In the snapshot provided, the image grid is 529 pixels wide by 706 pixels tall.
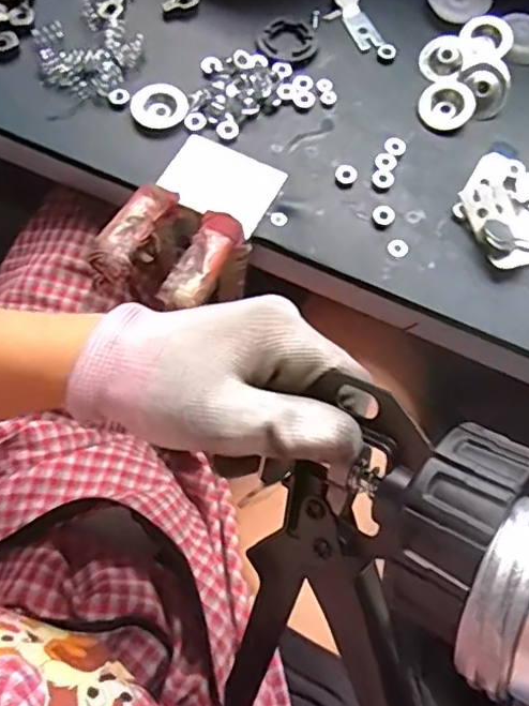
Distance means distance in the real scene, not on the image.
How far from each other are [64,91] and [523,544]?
1.359ft

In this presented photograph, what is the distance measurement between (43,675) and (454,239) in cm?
33.3

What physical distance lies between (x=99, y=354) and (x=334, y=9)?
36.6 cm

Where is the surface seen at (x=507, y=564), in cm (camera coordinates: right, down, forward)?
(6.7, 5.8, 16.4)

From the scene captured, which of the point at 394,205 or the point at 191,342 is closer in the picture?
the point at 191,342

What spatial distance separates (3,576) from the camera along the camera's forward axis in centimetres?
35.1

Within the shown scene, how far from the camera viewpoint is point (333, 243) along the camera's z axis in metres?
0.395

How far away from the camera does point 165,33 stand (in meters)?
0.448

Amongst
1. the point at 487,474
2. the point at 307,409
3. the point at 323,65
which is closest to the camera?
the point at 487,474

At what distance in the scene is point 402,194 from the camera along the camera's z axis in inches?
16.00

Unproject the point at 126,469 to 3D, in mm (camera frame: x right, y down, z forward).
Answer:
(-90, 76, 396)

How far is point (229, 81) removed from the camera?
42.5 centimetres

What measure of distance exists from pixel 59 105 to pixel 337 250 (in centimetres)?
22.5

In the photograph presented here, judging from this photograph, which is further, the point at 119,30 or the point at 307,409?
the point at 119,30

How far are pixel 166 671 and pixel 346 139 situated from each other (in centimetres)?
35.3

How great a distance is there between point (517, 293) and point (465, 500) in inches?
9.68

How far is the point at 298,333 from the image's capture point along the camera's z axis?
229mm

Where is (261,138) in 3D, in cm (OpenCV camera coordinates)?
(-0.2, -15.3, 42.2)

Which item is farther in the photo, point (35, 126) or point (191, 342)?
point (35, 126)

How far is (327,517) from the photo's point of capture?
23.6 centimetres

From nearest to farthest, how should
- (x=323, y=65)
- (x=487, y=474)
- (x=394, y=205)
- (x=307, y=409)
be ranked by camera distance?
(x=487, y=474), (x=307, y=409), (x=394, y=205), (x=323, y=65)

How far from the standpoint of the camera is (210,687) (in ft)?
1.092

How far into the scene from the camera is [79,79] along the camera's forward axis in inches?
16.86
